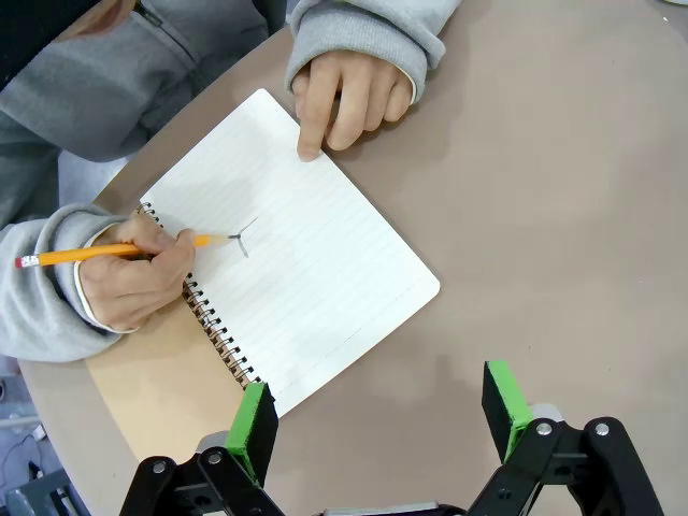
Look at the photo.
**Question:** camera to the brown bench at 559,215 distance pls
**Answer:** It's roughly 22.6cm from the lens.

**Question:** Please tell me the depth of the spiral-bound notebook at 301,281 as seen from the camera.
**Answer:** Maybe 25.4cm.

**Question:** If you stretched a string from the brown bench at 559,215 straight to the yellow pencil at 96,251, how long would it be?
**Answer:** It comes to 29.7cm.

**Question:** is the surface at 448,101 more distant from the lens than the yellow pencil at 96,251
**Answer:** yes

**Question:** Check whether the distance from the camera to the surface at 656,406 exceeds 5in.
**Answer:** yes

